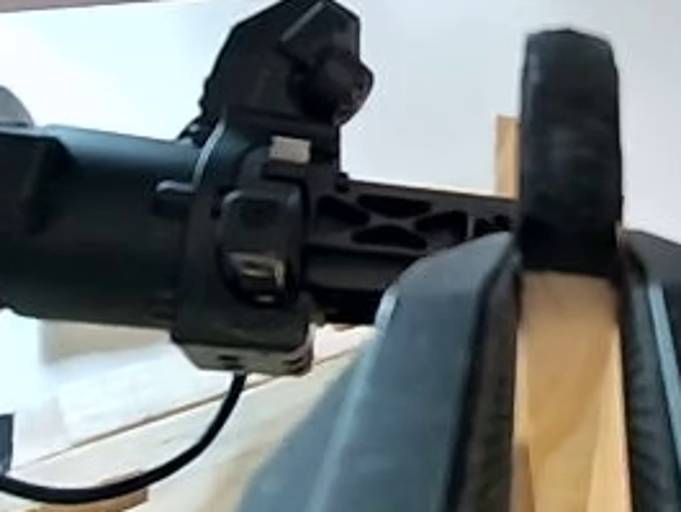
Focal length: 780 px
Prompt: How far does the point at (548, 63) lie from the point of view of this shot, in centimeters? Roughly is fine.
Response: ~10 cm.

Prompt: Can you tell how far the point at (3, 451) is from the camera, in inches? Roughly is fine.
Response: ~12 in.

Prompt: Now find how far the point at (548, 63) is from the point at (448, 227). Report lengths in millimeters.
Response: ~87 mm.

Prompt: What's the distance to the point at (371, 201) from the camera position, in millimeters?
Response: ~187 mm.

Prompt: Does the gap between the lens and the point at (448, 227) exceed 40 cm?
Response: No.

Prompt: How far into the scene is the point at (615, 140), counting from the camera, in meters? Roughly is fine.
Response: ~0.09 m.

